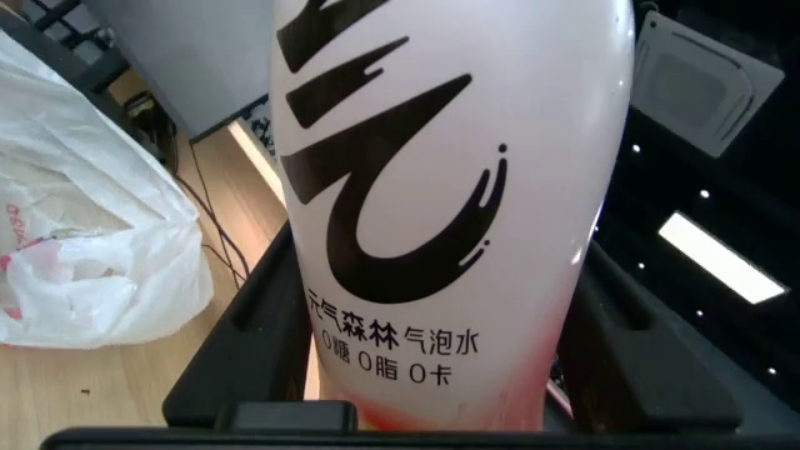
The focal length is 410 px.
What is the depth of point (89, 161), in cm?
45.2
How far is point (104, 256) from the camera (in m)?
0.35
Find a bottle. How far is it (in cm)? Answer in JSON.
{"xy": [448, 101], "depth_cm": 5.8}
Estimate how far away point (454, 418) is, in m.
0.08
